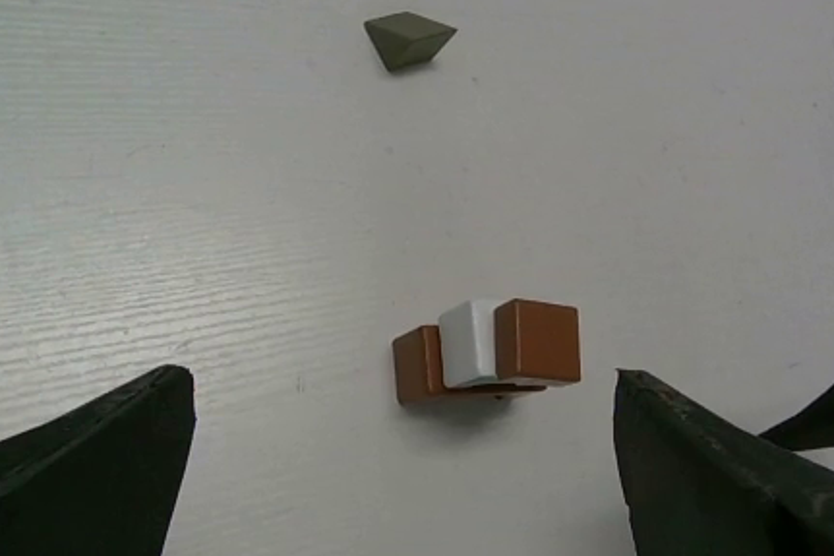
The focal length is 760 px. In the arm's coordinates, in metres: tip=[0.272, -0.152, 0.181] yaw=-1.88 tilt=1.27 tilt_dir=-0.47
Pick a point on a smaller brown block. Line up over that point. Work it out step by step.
Smaller brown block: at (533, 332)
Spot straight below the gripper: (212, 476)
Offset right in the image ≈ 0.096 m
Offset up in the image ≈ 0.051 m
Image right, in the arm's axes = (cos(yaw), sin(yaw)) = (cos(-1.88), sin(-1.88)) = (-0.304, -0.953)
Image up, in the arm's axes = (-sin(yaw), cos(yaw)) = (0.953, -0.304)
Move = offset right × image right + offset up × image up = 0.096 × (-0.304, -0.953) + 0.051 × (0.953, -0.304) = (0.019, -0.107) m
Target = tip + move = (0.272, -0.152) + (0.019, -0.107) = (0.291, -0.259) m
Length of the move = √(0.019² + (-0.107)²) = 0.109 m
Lined up before the move (within 0.02 m)? 0.109 ≥ 0.02, so no
